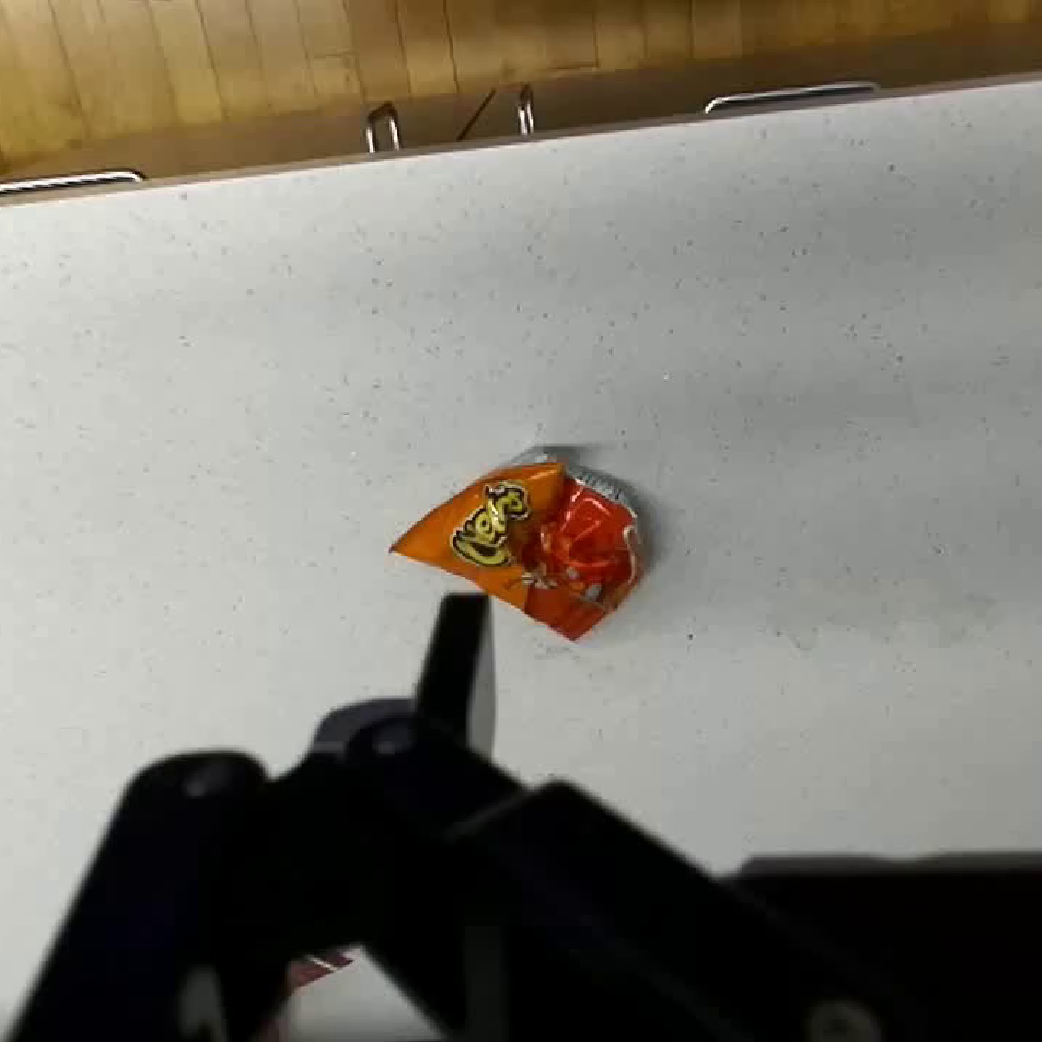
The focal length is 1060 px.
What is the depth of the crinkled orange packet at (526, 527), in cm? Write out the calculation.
True size ≈ 10.6 cm
Edges: (458, 494), (636, 581)
Size in the image = sqrt((636 - 458)^2 + (581 - 494)^2) = 198 px
Depth = focal length * true size / size in the image = 1060 * 10.6 / 198 = 56.7 cm
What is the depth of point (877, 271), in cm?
53.4
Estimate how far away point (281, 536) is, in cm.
60.0
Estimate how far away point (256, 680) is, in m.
0.644
